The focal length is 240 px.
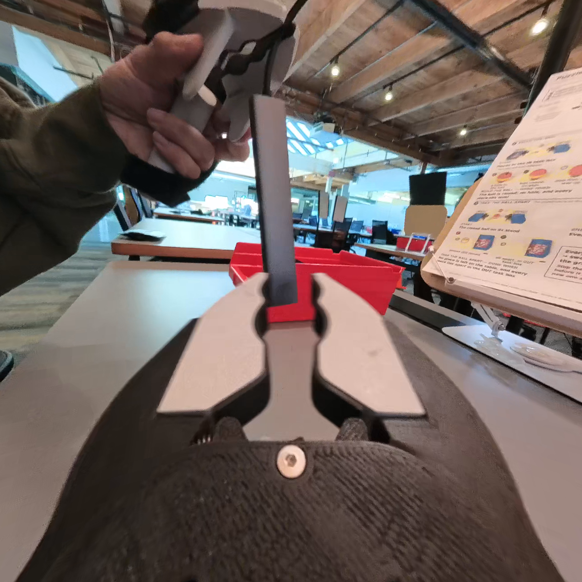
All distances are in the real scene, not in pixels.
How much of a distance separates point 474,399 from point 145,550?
33.9 centimetres

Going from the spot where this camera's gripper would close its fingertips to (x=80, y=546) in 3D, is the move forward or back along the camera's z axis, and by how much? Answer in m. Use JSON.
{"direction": "back", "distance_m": 0.105}

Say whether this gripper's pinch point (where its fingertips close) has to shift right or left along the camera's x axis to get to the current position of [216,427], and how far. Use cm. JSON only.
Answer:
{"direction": "left", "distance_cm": 1.8}

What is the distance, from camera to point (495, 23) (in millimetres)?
2976

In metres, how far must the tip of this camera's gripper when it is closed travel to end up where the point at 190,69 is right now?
0.152

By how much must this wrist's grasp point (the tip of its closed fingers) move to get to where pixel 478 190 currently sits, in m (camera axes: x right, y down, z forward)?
(0.329, -0.167, 0.283)

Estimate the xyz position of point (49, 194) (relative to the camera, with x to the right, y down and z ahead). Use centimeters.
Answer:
(-21.0, -8.4, 21.2)

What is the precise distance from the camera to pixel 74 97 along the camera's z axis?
0.624 ft

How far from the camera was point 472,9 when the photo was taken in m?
2.722

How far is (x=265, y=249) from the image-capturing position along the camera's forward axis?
0.445 feet

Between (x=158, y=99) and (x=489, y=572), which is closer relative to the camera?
(x=489, y=572)

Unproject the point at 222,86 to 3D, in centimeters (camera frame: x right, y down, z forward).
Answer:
(-5.6, -16.7, 20.0)

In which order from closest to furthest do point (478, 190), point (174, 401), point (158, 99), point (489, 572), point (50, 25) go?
point (489, 572) → point (174, 401) → point (158, 99) → point (478, 190) → point (50, 25)

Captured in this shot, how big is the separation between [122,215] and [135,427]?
1243mm

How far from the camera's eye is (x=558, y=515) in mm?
163

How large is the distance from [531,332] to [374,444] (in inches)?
101.57

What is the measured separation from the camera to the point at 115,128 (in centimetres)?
19.7

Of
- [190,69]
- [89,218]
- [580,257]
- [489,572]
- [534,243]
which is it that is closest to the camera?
[489,572]

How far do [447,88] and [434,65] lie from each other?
0.542 m

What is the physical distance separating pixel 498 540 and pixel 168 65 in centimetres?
25.3

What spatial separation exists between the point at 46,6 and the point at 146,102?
584.6 centimetres

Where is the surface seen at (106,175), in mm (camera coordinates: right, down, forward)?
(-165, -103, 219)

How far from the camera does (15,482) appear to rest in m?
0.142

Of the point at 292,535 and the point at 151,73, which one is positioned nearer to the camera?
the point at 292,535

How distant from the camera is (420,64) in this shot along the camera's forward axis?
3896 mm

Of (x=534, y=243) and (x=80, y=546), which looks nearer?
(x=80, y=546)

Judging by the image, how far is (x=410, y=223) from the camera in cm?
201.6
